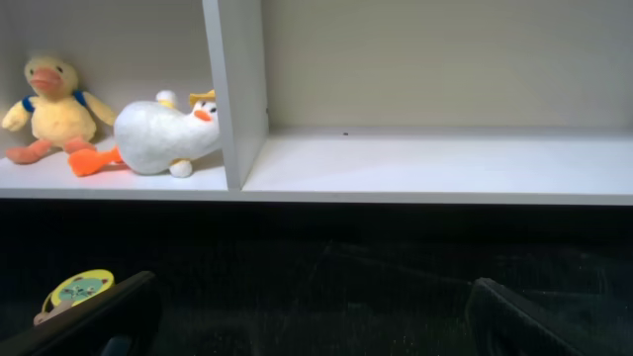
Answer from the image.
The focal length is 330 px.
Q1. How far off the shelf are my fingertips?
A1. 3.5 in

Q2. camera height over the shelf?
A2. 6.5 in

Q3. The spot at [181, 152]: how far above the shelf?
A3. 1.0 in

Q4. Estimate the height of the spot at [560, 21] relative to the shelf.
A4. 5.4 in

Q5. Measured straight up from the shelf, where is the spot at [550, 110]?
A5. 1.0 in

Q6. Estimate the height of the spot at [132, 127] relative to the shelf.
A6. 2.1 in

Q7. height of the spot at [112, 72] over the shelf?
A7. 3.2 in

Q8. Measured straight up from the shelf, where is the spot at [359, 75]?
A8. 2.8 in

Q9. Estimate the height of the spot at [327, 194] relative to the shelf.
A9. 0.0 in

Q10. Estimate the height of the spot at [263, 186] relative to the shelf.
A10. 0.0 in

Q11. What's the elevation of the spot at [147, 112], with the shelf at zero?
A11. 2.5 in

